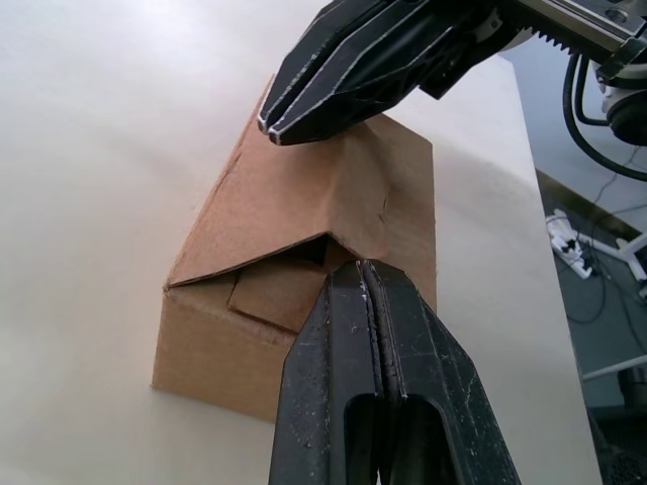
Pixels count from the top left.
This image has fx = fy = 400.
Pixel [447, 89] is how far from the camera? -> ~16.5 centimeters
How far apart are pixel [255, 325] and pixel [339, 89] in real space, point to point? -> ~6.1 centimeters
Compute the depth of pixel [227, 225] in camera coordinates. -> ~10.3 centimeters
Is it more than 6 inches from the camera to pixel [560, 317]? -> yes
